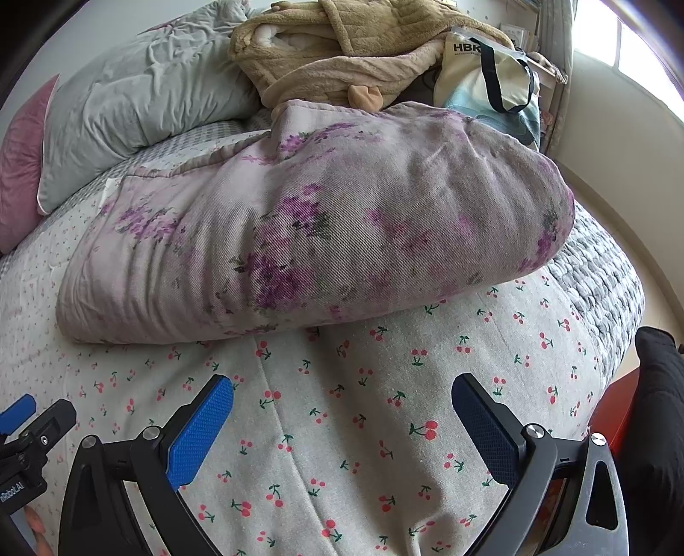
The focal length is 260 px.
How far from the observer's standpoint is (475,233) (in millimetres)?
135

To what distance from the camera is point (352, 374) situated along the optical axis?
0.190 metres

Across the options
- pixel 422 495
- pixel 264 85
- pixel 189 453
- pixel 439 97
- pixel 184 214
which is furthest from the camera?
pixel 264 85

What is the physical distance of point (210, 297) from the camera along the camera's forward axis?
0.509 ft

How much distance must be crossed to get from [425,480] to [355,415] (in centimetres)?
7.0

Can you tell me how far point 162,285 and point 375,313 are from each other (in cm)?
15.4

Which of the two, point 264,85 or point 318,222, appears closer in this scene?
point 318,222

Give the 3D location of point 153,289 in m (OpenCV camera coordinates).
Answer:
(-0.144, -0.006, 0.162)

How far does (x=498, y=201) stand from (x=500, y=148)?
0.216ft

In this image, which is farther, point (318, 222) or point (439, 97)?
point (439, 97)

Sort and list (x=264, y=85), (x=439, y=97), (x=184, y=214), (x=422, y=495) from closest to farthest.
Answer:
(x=422, y=495) < (x=184, y=214) < (x=439, y=97) < (x=264, y=85)

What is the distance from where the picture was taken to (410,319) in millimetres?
189

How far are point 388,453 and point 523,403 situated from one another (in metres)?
0.102

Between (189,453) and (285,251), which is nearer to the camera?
(189,453)

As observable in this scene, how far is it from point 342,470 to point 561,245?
0.222 meters

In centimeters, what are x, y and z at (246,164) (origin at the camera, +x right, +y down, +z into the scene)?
(-9.3, -12.7, 21.8)

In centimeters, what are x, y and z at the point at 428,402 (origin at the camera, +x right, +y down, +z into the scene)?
(5.6, 6.9, 15.7)

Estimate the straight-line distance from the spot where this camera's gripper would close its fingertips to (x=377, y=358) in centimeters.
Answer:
6.1

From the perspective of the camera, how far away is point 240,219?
0.552 ft

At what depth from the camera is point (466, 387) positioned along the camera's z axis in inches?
3.79

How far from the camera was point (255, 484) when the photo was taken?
0.145 m

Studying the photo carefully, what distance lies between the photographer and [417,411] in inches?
6.15

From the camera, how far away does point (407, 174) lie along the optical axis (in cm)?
15.1

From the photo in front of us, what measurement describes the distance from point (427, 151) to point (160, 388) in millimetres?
296

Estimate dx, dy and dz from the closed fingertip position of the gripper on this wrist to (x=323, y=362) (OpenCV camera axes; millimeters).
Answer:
(-16, 16, 73)

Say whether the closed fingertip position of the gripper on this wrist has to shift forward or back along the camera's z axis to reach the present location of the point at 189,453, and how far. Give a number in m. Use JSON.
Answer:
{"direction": "back", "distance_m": 0.061}

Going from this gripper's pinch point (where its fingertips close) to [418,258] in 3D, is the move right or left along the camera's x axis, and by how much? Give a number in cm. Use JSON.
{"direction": "right", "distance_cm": 4.0}
